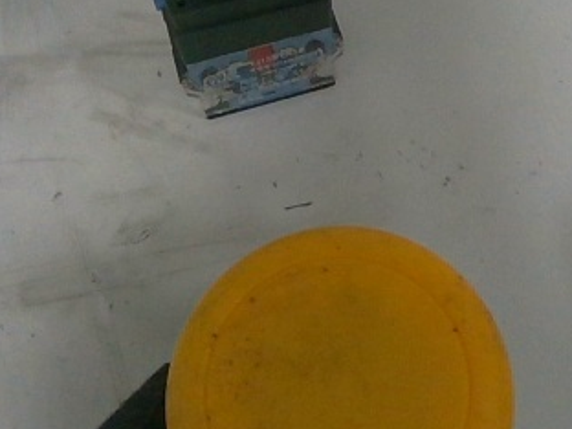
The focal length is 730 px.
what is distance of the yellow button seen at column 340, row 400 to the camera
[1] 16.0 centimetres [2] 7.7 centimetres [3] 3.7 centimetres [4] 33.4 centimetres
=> [2] 7.7 centimetres
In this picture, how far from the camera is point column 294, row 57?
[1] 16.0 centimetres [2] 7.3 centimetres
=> [1] 16.0 centimetres
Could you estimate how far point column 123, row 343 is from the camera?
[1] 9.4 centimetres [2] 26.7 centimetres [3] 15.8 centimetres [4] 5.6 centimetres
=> [3] 15.8 centimetres
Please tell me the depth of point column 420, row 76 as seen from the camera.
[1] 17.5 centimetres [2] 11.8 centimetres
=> [1] 17.5 centimetres
